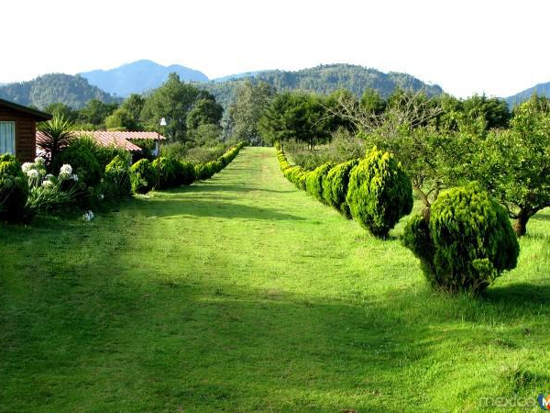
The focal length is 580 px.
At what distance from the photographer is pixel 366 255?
9.86 meters

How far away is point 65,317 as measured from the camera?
6.04 m

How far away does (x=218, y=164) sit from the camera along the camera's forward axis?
37514 mm

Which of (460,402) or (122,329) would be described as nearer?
(460,402)

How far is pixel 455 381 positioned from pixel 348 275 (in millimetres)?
4023

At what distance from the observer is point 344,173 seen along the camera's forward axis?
1426 cm

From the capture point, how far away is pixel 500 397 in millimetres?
4188

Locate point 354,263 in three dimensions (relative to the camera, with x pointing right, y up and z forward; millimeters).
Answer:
(1288, -931, 9402)

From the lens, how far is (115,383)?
452 cm

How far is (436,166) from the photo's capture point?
39.2ft

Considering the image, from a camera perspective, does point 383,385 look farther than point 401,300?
No

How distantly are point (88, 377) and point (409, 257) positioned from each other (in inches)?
239

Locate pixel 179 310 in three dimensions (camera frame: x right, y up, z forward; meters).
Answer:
(-1.08, -1.17, 6.49)

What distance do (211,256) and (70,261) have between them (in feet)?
7.41

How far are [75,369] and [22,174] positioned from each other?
22.5ft

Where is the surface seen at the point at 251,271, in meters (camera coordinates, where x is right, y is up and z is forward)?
(-0.35, -0.97, 8.64)

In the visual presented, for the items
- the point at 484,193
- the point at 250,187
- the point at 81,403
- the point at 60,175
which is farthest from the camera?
the point at 250,187

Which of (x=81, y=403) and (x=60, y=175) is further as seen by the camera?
(x=60, y=175)

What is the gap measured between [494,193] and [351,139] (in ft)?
53.0

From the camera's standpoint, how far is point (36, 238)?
9584 mm

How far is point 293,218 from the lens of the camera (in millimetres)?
14774

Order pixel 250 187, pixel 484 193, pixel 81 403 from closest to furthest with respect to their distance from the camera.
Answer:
pixel 81 403, pixel 484 193, pixel 250 187

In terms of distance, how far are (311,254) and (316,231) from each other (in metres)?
2.61
